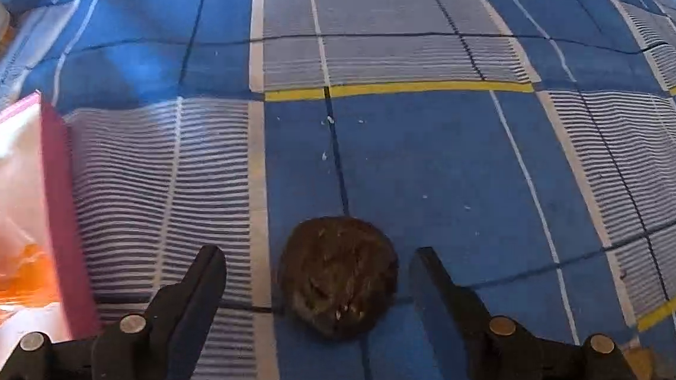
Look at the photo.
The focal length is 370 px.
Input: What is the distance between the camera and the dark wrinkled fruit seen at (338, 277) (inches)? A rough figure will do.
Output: 5 in.
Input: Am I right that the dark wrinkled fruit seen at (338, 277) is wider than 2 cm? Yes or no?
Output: Yes.
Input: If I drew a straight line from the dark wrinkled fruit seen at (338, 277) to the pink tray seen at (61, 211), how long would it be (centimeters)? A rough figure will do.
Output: 12 cm.
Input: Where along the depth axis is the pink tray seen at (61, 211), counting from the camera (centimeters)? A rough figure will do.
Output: 13 cm.
